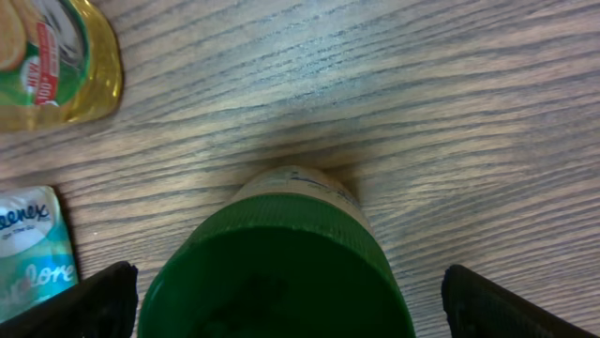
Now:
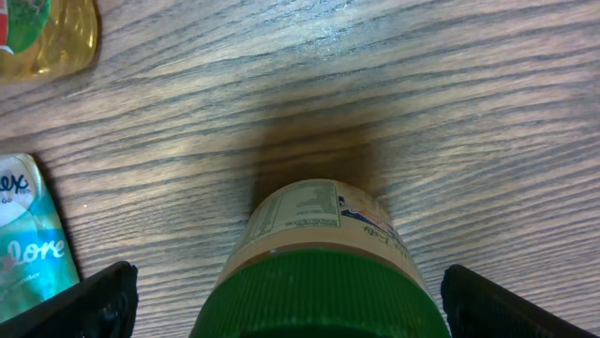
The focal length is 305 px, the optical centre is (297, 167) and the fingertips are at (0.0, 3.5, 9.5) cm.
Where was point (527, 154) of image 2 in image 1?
[482, 191]
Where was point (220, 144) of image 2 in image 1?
[220, 179]
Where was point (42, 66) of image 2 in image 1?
[75, 115]
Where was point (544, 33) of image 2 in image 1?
[487, 93]
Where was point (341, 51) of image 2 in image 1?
[324, 104]
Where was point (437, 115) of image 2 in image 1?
[405, 158]
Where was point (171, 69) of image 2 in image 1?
[180, 116]
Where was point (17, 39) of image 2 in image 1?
[61, 95]
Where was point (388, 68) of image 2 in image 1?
[363, 118]
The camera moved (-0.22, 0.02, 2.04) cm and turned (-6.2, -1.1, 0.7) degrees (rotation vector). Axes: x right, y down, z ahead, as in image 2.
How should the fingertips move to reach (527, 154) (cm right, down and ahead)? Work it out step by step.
In image 1: (482, 191)
Lens distortion: small
Corrected for the turn = (482, 191) rotated by (6.2, 1.1, -0.7) degrees = (490, 156)
Parallax in x = 490 - 527 = -37 px
Pixels from centre = 490 - 297 = 193 px
Depth = (focal length * move right - pixels from centre * move ahead) / parallax = (305 * (-0.22) - 193 * 2.04) / (-37) = (-67.1 - 393.72) / (-37) = -460.82 / (-37) = 12.5 cm
Right of the camera = (x - centre x) * depth / focal length = (527 - 297) * 12.5 / 305 = 9.4 cm
Down from the camera = (y - centre y) * depth / focal length = (154 - 167) * 12.5 / 305 = -0.5 cm
Offset = (right, down, depth) - fingertips = (9.4, -0.5, 12.5) - (0.0, 3.5, 9.5) = (9.4, -4.0, 3.0) cm
If I closed now, would that point be between the fingertips? no
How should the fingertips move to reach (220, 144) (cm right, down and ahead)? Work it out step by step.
In image 1: (220, 179)
Lens distortion: small
Corrected for the turn = (220, 179) rotated by (6.2, 1.1, -0.7) degrees = (226, 147)
Parallax in x = 226 - 220 = 6 px, too small to triangulate
Depth ~ 13.0 cm
Right of the camera = (x - centre x) * depth / focal length = (220 - 297) * 13.0 / 305 = -3.3 cm
Down from the camera = (y - centre y) * depth / focal length = (144 - 167) * 13.0 / 305 = -1.0 cm
Offset = (right, down, depth) - fingertips = (-3.3, -1.0, 13.0) - (0.0, 3.5, 9.5) = (-3.3, -4.5, 3.5) cm
If I closed now, would that point be between the fingertips? no
